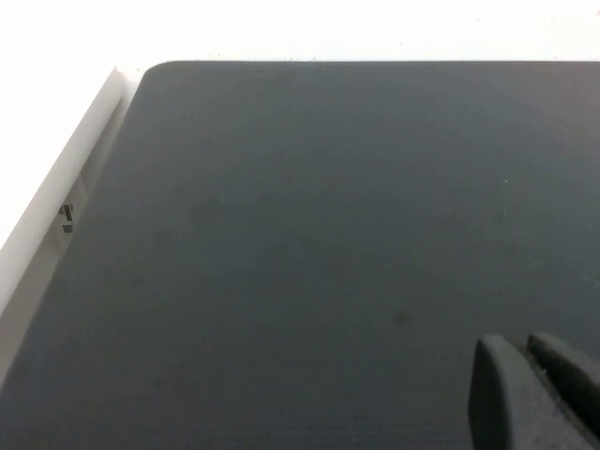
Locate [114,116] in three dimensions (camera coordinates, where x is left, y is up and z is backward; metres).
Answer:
(0.163, 0.104, -0.511)

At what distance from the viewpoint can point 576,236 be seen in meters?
0.354

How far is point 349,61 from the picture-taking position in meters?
0.546

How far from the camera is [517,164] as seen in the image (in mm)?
413

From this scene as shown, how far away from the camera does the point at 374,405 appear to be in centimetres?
26.6

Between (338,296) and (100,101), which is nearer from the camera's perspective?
(338,296)

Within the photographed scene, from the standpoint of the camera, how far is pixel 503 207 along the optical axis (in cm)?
37.6

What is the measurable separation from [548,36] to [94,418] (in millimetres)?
517

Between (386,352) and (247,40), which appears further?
(247,40)

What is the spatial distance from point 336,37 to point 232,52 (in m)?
0.098

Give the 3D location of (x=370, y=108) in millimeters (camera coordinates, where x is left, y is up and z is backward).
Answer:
(-62, 104, -475)

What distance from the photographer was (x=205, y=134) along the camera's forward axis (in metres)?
0.444

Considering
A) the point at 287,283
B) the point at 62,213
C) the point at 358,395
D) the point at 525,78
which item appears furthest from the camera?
the point at 525,78

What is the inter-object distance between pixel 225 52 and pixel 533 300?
35.9 cm

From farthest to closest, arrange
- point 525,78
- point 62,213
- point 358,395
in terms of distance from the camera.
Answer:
point 525,78 → point 62,213 → point 358,395

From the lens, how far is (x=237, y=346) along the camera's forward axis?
29.1 cm

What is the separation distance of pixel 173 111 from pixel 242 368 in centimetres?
26.5

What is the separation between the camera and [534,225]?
36.2 cm

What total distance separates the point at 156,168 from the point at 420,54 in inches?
11.38

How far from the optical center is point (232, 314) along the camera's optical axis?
307 millimetres

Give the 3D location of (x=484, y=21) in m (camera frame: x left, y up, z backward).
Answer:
(-0.175, 0.198, -0.534)

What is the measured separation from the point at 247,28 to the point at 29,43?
0.648ft
